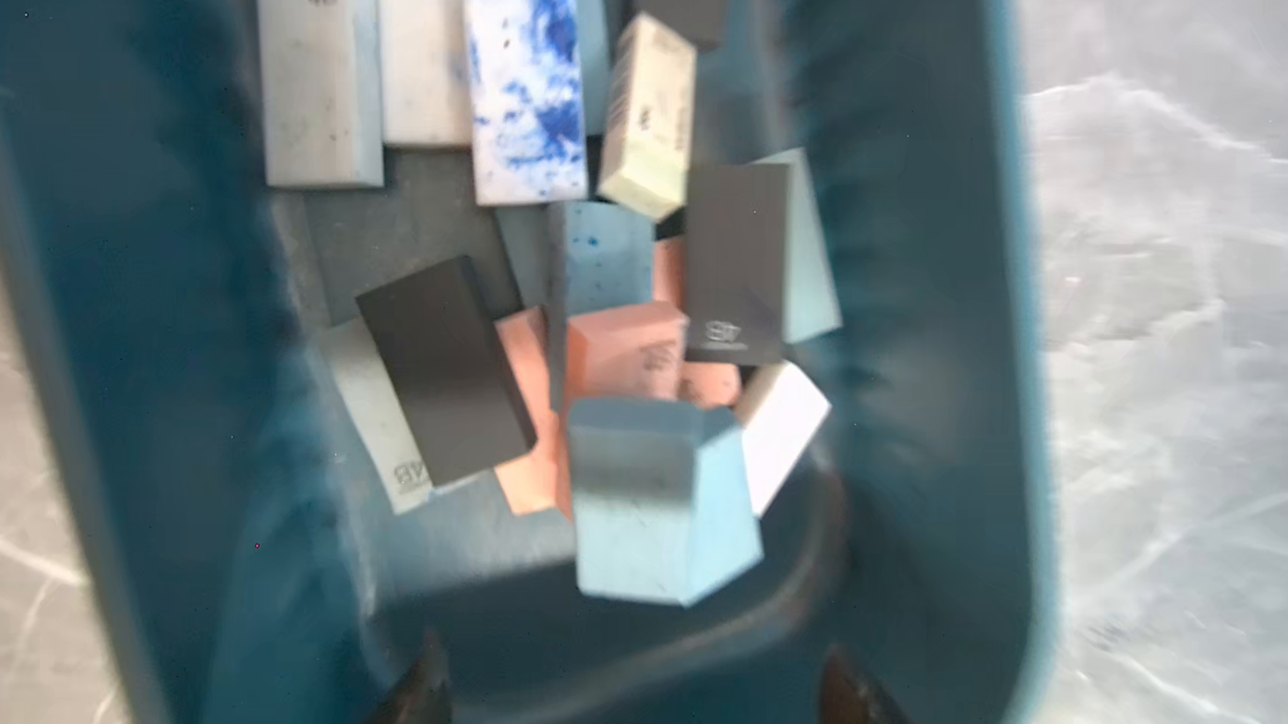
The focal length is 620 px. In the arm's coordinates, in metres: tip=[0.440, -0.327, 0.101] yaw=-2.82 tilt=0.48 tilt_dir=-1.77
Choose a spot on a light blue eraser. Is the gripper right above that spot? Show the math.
Light blue eraser: at (662, 499)
Where the gripper would land: (597, 575)
Error right in the image ≈ 0.011 m
Error up in the image ≈ 0.017 m
Image right, in the arm's axes = (cos(yaw), sin(yaw)) = (cos(-2.82), sin(-2.82)) = (-0.949, -0.316)
Image up, in the arm's axes = (-sin(yaw), cos(yaw)) = (0.316, -0.949)
Move = error right × image right + error up × image up = 0.011 × (-0.949, -0.316) + 0.017 × (0.316, -0.949) = (-0.005, -0.020) m
New position = tip + move = (0.440, -0.327) + (-0.005, -0.020) = (0.435, -0.347) m
Length of the move = √((-0.005)² + (-0.020)²) = 0.021 m
Lined up (within 0.02 m)? 0.021 ≥ 0.02, so no
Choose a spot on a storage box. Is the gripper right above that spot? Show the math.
Storage box: at (108, 268)
Where the gripper would land: (597, 575)
Error right in the image ≈ -0.078 m
Error up in the image ≈ 0.060 m
Image right, in the arm's axes = (cos(yaw), sin(yaw)) = (cos(-2.82), sin(-2.82)) = (-0.949, -0.316)
Image up, in the arm's axes = (-sin(yaw), cos(yaw)) = (0.316, -0.949)
Move = error right × image right + error up × image up = -0.078 × (-0.949, -0.316) + 0.060 × (0.316, -0.949) = (0.093, -0.032) m
New position = tip + move = (0.440, -0.327) + (0.093, -0.032) = (0.533, -0.359) m
Length of the move = √(0.093² + (-0.032)²) = 0.098 m
Lined up (within 0.02 m)? 0.098 ≥ 0.02, so no
